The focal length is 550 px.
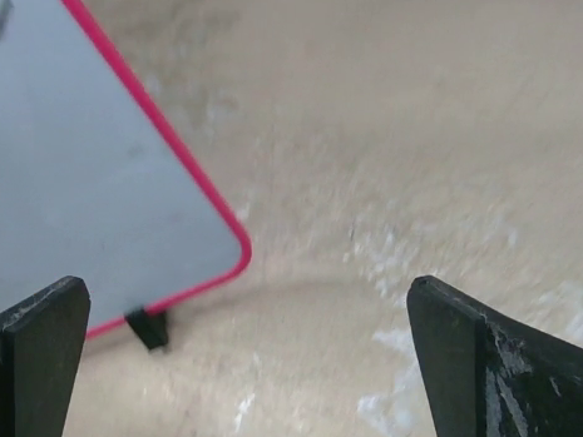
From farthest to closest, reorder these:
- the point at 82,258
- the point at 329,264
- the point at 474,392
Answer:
the point at 329,264 > the point at 82,258 > the point at 474,392

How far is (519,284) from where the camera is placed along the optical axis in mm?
285

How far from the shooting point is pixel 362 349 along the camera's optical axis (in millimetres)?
298

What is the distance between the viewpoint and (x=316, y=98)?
37.4cm

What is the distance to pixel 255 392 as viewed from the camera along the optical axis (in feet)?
1.01

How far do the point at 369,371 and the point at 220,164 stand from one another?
173 millimetres

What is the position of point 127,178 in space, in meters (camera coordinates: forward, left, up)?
(0.262, 0.081, 0.020)

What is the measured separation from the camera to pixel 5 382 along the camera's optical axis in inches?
3.84

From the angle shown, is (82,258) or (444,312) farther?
(82,258)

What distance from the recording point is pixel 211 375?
1.053ft

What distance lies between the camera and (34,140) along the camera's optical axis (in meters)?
0.24

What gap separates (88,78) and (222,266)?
128 millimetres

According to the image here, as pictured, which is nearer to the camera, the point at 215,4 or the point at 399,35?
the point at 399,35

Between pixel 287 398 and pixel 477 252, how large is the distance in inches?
5.13

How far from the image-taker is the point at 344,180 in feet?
1.12

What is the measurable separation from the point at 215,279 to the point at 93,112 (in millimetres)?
122

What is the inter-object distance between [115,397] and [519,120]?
29.5cm

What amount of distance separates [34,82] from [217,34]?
23.0 centimetres

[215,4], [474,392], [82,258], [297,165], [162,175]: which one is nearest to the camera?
[474,392]

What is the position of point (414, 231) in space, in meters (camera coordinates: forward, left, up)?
(0.315, -0.069, -0.007)

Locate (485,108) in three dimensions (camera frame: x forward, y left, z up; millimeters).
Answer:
(330, -114, 65)

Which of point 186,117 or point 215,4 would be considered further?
point 215,4

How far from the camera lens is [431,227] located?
312 mm
